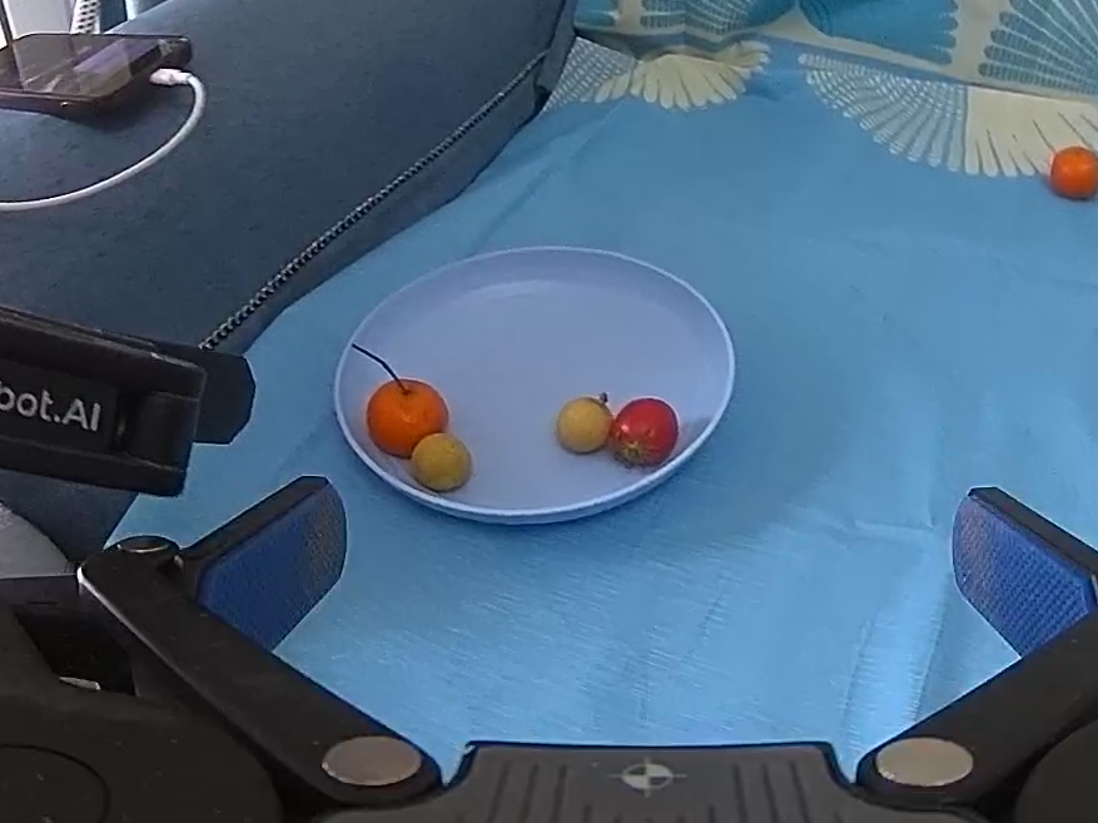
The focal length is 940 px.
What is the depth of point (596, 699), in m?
0.33
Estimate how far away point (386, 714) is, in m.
0.33
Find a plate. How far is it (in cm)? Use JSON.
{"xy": [511, 331], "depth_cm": 50.6}
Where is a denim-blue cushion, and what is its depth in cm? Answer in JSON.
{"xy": [372, 60], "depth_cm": 56.9}
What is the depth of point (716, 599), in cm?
37.3
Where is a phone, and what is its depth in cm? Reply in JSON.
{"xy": [73, 77], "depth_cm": 42.6}
